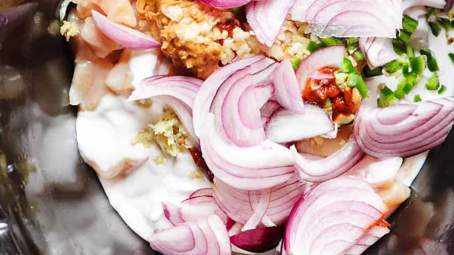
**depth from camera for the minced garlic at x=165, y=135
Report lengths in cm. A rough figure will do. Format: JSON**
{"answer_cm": 45}

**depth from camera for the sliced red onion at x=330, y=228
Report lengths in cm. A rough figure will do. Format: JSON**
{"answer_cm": 44}

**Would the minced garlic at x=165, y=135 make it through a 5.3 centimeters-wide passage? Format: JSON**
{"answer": true}

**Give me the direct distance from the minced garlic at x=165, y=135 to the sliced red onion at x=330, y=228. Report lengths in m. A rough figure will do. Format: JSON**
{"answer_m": 0.08}

